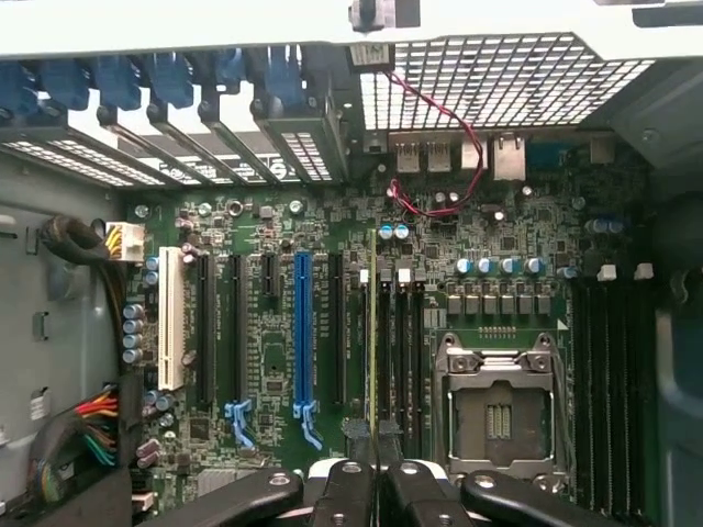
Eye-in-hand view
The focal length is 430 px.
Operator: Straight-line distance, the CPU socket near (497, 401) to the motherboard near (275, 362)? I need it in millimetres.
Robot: The distance is about 135 millimetres.
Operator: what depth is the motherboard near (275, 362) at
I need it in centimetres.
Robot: That's 26.8 centimetres.
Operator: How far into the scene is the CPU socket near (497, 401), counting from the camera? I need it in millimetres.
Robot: Close to 255 millimetres.
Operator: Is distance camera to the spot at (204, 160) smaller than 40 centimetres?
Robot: yes
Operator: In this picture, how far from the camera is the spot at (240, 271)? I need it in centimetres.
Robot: That's 26.1 centimetres.
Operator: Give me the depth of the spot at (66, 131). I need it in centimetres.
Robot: The spot at (66, 131) sits about 17.2 centimetres away.
